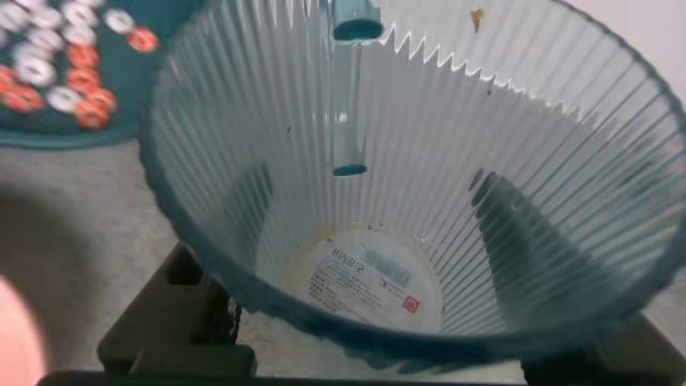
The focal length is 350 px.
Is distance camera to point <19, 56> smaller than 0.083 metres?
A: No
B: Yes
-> A
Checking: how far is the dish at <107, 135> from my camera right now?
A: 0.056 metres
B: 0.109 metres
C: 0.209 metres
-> C
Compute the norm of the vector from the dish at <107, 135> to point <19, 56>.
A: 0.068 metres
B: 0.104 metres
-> A
